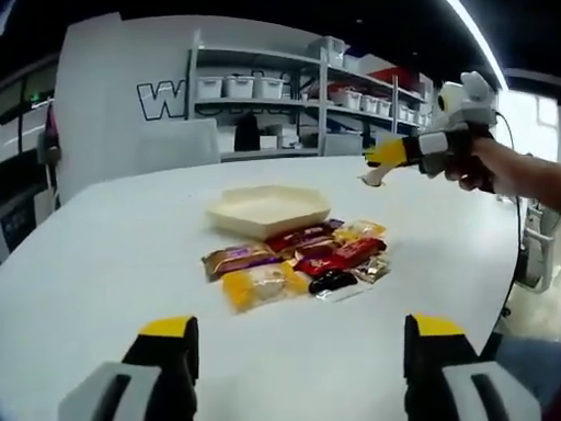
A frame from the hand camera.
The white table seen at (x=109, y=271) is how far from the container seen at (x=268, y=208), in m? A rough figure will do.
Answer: 0.30m.
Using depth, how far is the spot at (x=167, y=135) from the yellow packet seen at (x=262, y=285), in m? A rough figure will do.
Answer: 1.12m.
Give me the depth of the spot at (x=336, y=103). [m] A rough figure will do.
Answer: 2.79m.
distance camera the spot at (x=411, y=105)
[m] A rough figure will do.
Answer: 3.80m.
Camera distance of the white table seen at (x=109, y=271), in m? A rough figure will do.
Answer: 0.24m.
